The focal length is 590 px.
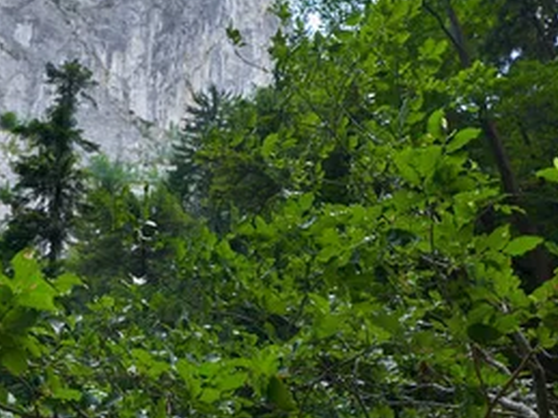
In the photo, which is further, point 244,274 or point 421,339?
point 244,274

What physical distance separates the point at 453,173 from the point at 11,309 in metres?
0.98

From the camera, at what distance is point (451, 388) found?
7.44 feet

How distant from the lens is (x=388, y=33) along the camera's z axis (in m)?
2.78

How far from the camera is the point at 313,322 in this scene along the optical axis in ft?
6.80

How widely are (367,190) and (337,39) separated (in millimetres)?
889

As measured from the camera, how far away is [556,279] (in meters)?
1.58

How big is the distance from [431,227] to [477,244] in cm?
11

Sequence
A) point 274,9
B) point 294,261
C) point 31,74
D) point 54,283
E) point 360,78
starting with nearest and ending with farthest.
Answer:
1. point 54,283
2. point 294,261
3. point 360,78
4. point 274,9
5. point 31,74

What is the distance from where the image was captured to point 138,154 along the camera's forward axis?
6422 centimetres

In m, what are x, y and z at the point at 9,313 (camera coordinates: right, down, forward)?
(-0.49, 0.19, 1.02)

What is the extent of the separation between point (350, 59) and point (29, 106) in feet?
204

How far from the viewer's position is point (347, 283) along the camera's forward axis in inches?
61.0

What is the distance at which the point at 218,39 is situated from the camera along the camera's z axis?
77.7 metres

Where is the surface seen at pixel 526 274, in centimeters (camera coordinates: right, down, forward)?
(396, 106, 1058)

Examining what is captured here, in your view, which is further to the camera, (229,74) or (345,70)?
(229,74)

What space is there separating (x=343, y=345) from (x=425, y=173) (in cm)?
84

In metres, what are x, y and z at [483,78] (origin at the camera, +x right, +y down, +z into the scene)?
(0.99, -0.66, 3.14)

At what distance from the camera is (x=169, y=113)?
7135 centimetres

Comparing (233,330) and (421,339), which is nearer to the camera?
(421,339)

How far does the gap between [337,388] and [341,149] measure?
1.19 meters

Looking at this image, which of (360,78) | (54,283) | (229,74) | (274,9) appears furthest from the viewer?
(229,74)

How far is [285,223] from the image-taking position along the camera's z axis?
7.49ft
